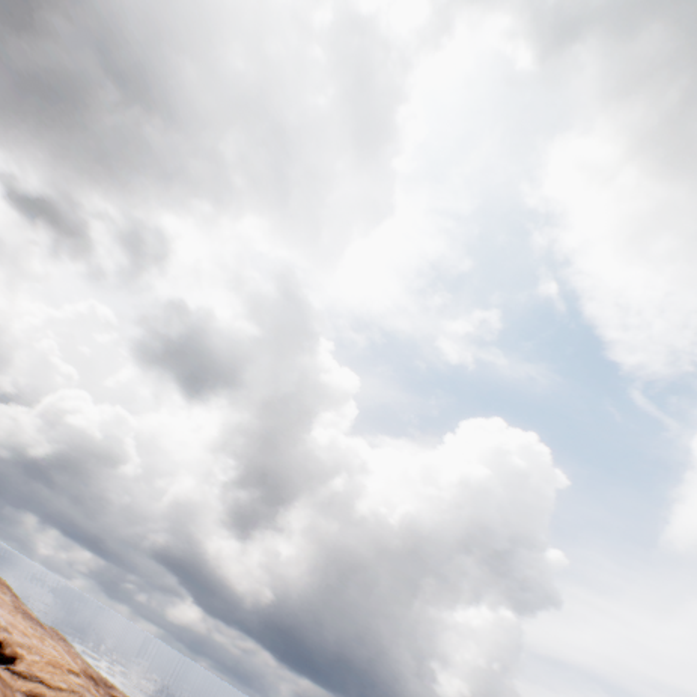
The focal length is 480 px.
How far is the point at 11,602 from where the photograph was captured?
45.5 meters

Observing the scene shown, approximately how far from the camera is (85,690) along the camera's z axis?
31.9m

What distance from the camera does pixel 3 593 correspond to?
151 ft

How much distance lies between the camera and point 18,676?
28709 millimetres

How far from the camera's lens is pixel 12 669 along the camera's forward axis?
1151 inches
